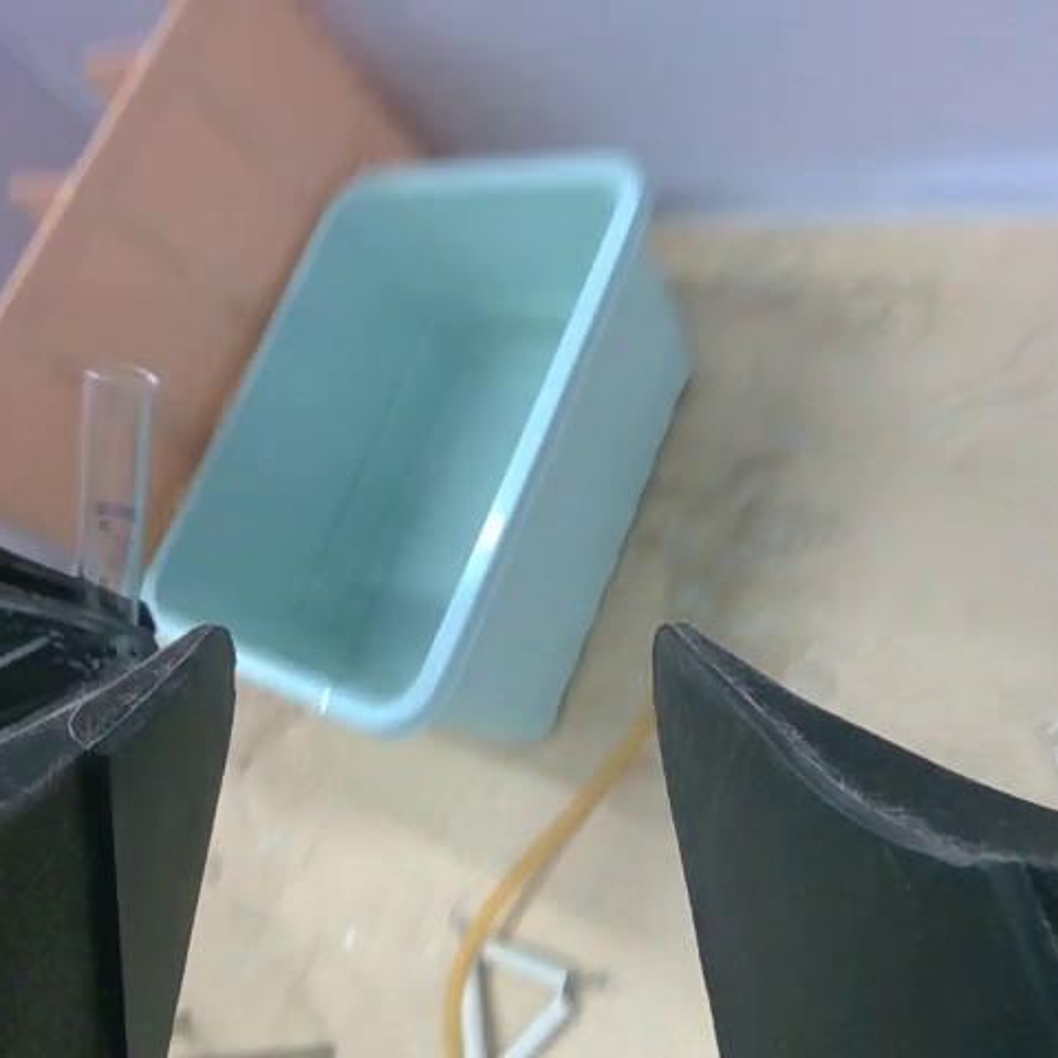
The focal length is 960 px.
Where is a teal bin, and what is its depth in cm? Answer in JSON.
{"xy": [397, 530], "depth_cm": 62.3}
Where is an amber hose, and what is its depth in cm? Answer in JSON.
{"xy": [567, 825], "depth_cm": 48.9}
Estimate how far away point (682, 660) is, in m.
0.132
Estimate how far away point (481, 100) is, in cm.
58.9
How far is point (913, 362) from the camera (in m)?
0.489
